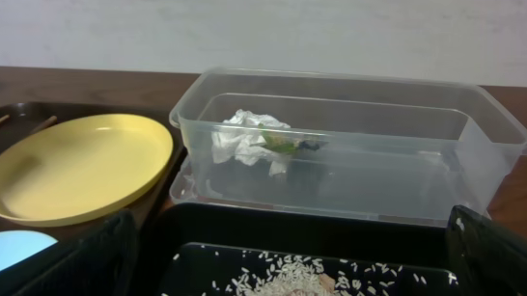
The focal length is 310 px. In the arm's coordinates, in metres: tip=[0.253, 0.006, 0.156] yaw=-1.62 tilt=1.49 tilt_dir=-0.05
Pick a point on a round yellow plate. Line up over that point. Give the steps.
Round yellow plate: pixel (81, 169)
Where the gripper would land: below the picture
Error right in the picture ≈ -0.234 m
Error up in the picture ≈ 0.216 m
Picture right, in the arm's axes = (cos(yaw), sin(yaw)) = (cos(-1.62), sin(-1.62)) = (-0.049, -0.999)
Picture up, in the arm's axes = (-sin(yaw), cos(yaw)) = (0.999, -0.049)
Move = error right · picture right + error up · picture up = -0.234 · (-0.049, -0.999) + 0.216 · (0.999, -0.049) = (0.227, 0.223) m
Goal = tip + move = (0.253, 0.006) + (0.227, 0.223) = (0.480, 0.229) m
Length of the move = √(0.227² + 0.223²) = 0.318 m
Lined up before moving (within 0.02 m)? 0.318 ≥ 0.02, so no
